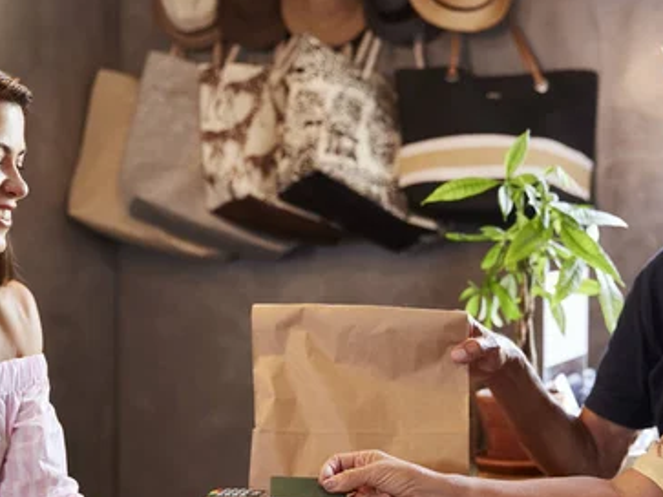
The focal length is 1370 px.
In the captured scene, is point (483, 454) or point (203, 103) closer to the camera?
point (483, 454)

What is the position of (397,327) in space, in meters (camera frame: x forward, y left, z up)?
(2.01, -0.10, -0.12)

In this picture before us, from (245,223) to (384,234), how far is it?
0.42 metres

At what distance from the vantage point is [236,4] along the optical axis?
4055 millimetres

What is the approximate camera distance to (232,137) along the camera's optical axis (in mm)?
3881

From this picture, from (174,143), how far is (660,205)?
140 centimetres

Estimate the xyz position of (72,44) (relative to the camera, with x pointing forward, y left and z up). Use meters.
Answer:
(4.21, 0.79, 0.62)

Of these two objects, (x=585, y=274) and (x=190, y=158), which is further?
(x=190, y=158)

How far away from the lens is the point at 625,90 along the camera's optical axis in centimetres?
375

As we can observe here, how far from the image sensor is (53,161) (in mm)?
4141

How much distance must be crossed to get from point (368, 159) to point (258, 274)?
0.66 metres

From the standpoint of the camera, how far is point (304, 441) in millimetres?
2026

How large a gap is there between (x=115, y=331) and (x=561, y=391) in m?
2.11

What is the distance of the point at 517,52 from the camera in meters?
3.85

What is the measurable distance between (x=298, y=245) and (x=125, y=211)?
532 mm

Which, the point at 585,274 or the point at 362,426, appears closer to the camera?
the point at 362,426

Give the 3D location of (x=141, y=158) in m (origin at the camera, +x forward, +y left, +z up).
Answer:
(4.01, 0.55, 0.26)

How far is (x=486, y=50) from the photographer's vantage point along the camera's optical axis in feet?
12.7

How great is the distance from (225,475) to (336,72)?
1.36m

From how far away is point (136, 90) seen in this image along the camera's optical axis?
423 cm

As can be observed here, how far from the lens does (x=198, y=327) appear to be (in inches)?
170

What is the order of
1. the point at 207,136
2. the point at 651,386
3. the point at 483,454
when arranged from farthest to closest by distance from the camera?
the point at 207,136 > the point at 483,454 > the point at 651,386

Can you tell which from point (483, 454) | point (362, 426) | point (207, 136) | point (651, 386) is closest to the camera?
point (362, 426)
